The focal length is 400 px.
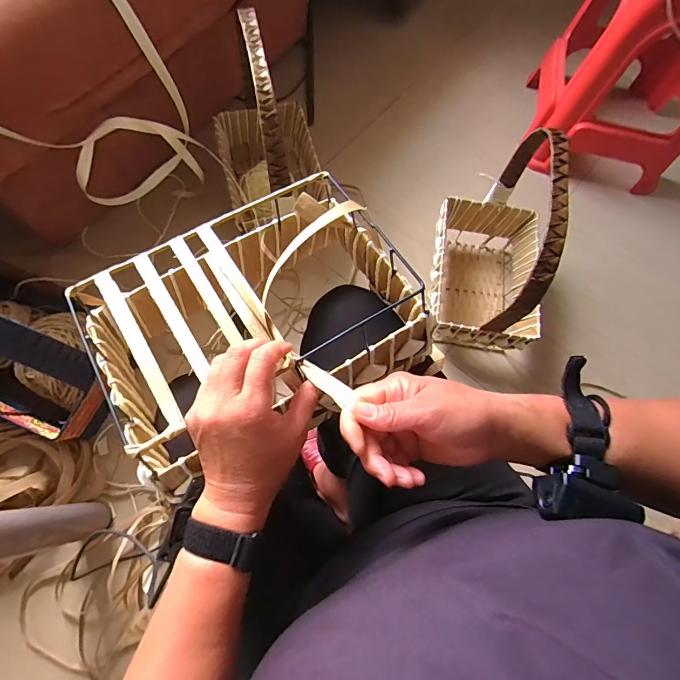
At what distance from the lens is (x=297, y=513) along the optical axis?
461 mm

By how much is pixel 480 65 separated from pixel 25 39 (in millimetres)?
1281

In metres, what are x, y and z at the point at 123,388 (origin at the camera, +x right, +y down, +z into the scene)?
(-0.218, 0.049, 0.405)

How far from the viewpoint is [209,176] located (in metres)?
1.04

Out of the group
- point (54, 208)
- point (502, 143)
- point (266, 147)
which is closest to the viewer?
point (266, 147)

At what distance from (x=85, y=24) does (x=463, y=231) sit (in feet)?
2.97

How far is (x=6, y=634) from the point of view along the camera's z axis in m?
0.79

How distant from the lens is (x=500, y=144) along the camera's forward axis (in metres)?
1.29

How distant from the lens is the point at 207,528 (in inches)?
11.61

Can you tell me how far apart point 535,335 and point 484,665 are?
797 millimetres

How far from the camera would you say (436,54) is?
1366 mm

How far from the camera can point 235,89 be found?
1.19m

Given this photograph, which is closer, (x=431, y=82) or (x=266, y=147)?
(x=266, y=147)

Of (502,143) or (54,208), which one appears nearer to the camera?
(54,208)

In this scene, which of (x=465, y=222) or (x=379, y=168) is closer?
(x=465, y=222)

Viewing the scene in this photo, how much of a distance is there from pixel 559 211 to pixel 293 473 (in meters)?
0.59

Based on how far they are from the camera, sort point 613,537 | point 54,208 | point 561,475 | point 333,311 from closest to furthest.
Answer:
point 613,537
point 561,475
point 333,311
point 54,208

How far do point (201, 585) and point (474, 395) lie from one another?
0.776ft

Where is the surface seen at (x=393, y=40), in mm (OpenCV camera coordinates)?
(182, -1024, 1371)

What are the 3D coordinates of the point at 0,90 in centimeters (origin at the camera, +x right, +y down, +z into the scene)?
(-53.2, -39.0, 62.7)

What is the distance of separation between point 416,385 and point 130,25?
800 millimetres

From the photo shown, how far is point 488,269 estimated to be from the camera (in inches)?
43.65

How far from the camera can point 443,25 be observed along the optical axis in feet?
4.42
